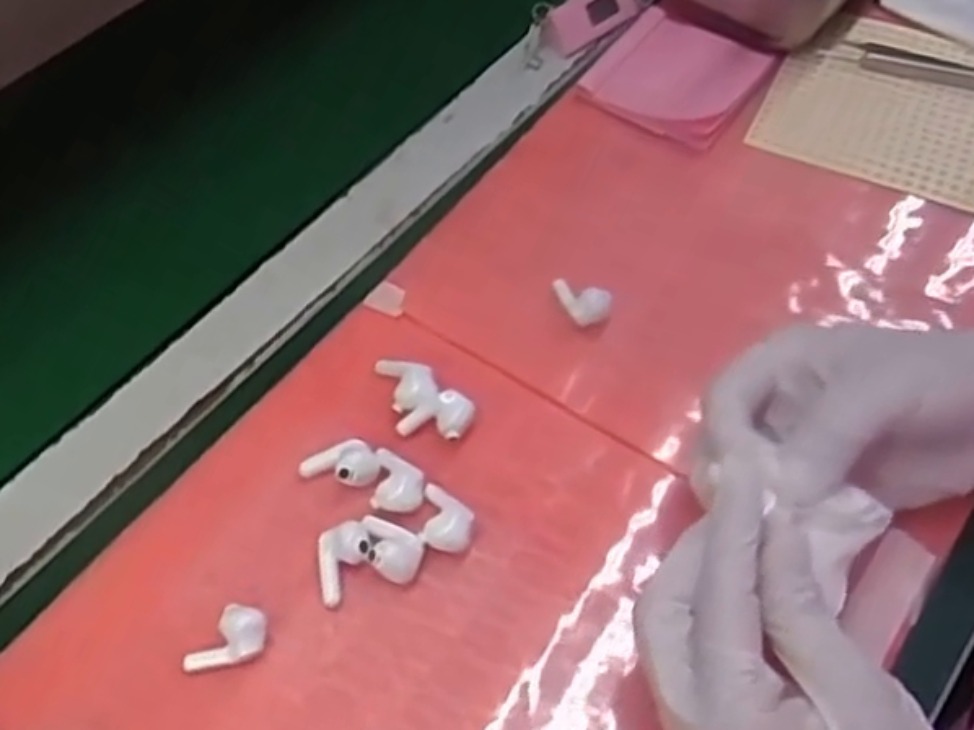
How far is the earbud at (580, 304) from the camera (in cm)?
45.2
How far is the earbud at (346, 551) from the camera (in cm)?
38.2
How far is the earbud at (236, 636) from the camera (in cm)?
36.5
